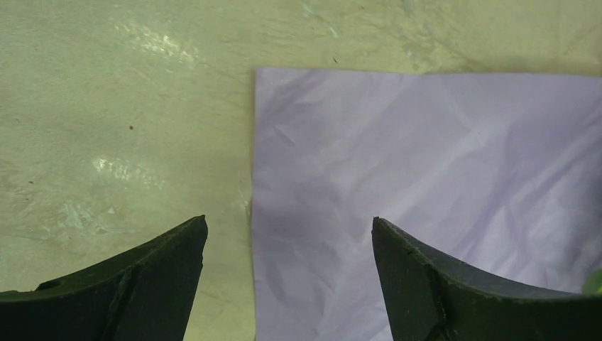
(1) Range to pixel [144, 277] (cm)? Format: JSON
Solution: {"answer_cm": 8.8}
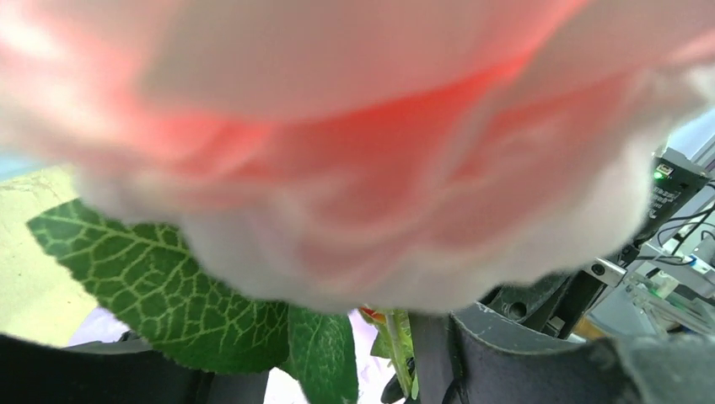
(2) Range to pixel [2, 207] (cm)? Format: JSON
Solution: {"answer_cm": 53.8}
